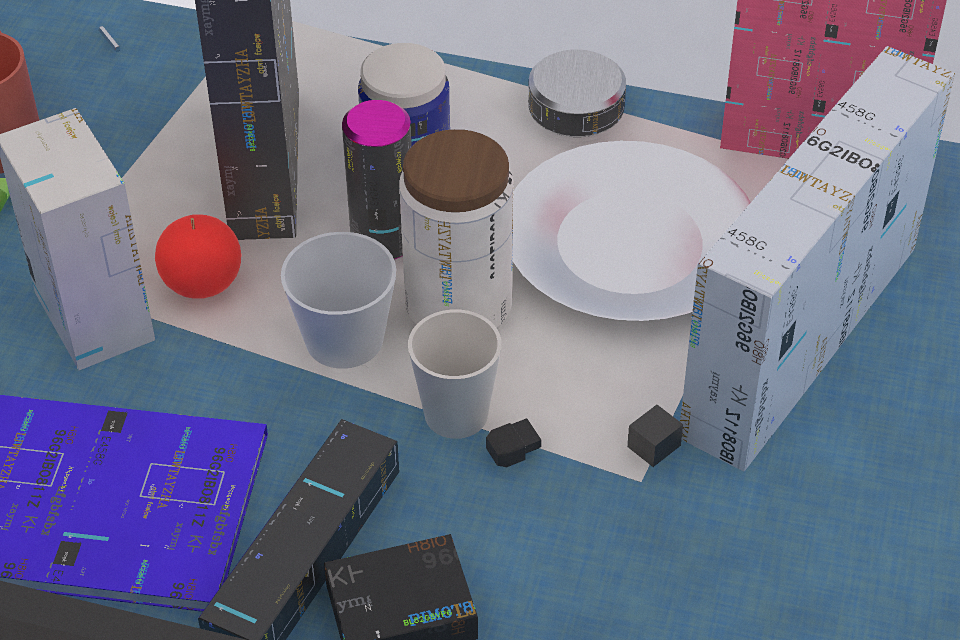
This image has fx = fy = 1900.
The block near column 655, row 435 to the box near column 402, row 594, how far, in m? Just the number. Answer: 0.2
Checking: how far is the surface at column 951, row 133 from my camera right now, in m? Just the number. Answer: 2.6
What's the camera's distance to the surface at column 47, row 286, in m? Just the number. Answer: 1.5
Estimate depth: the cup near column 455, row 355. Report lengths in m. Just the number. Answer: 1.4
